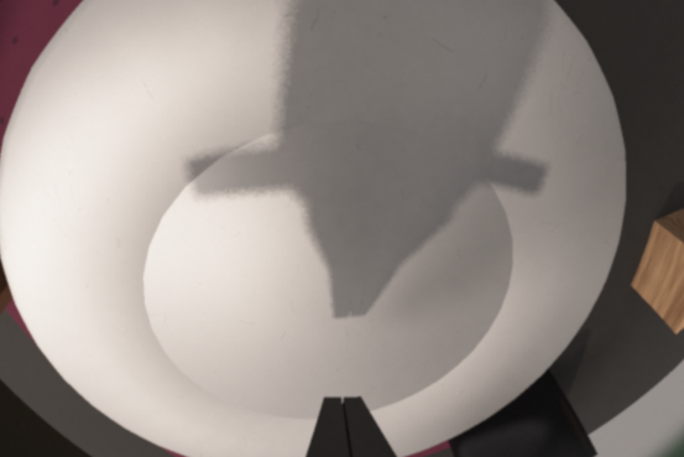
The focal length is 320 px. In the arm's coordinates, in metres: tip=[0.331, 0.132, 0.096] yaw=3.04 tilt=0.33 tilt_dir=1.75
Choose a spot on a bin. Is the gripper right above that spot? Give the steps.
Bin: pixel (521, 451)
Where the gripper would land: (329, 338)
Error right in the picture ≈ 0.117 m
Error up in the picture ≈ -0.082 m
Picture right, in the arm's axes = (cos(yaw), sin(yaw)) = (cos(3.04), sin(3.04)) = (-0.995, 0.101)
Picture up, in the arm's axes = (-sin(yaw), cos(yaw)) = (-0.101, -0.995)
Move = error right × picture right + error up × picture up = 0.117 × (-0.995, 0.101) + (-0.082) × (-0.101, -0.995) = (-0.108, 0.093) m
Goal = tip + move = (0.331, 0.132) + (-0.108, 0.093) = (0.223, 0.225) m
Length of the move = √((-0.108)² + 0.093²) = 0.143 m
Lined up (within 0.02 m)? 0.143 ≥ 0.02, so no
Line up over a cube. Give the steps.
Cube: pixel (659, 266)
Where the gripper would land: (329, 338)
Error right in the picture ≈ 0.200 m
Error up in the picture ≈ 0.028 m
Picture right, in the arm's axes = (cos(yaw), sin(yaw)) = (cos(3.04), sin(3.04)) = (-0.995, 0.101)
Picture up, in the arm's axes = (-sin(yaw), cos(yaw)) = (-0.101, -0.995)
Move = error right × picture right + error up × picture up = 0.200 × (-0.995, 0.101) + 0.028 × (-0.101, -0.995) = (-0.202, -0.008) m
Goal = tip + move = (0.331, 0.132) + (-0.202, -0.008) = (0.129, 0.124) m
Length of the move = √((-0.202)² + (-0.008)²) = 0.202 m
Lined up before the move (within 0.02 m)? 0.202 ≥ 0.02, so no
